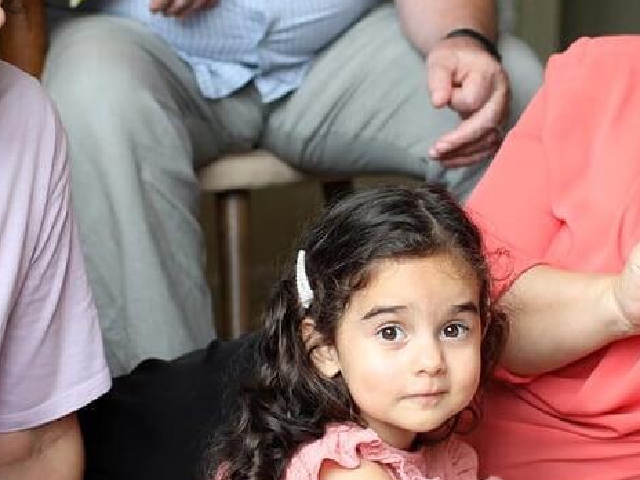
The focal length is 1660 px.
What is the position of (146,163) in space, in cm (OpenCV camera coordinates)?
(-23, -10, 225)

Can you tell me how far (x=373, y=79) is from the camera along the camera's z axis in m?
2.43

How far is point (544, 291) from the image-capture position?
5.45 feet

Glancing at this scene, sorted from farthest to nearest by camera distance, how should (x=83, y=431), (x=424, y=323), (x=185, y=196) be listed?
(x=185, y=196) > (x=83, y=431) > (x=424, y=323)

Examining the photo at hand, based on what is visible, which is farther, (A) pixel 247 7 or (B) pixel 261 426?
(A) pixel 247 7

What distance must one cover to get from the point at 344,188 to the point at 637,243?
1.16 m

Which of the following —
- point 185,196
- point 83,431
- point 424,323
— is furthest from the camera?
point 185,196

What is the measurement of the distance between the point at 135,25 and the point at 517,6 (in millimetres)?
2427

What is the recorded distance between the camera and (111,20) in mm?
2372

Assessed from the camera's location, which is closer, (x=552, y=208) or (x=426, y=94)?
(x=552, y=208)

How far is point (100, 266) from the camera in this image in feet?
7.36

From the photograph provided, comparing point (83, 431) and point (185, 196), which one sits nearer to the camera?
point (83, 431)

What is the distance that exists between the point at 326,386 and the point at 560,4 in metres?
3.76

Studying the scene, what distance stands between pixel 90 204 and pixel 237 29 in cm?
37

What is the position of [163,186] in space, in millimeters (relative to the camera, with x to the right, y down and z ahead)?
(-213, -72, 2262)

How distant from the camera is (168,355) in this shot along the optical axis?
224 centimetres

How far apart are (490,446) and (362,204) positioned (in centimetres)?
34

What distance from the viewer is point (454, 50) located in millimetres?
2276

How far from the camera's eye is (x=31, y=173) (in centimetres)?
167

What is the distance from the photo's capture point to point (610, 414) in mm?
1683

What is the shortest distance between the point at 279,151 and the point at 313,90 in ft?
0.35

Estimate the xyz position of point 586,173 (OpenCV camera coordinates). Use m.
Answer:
(0.28, -0.07, 1.74)

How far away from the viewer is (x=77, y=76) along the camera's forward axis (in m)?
2.26
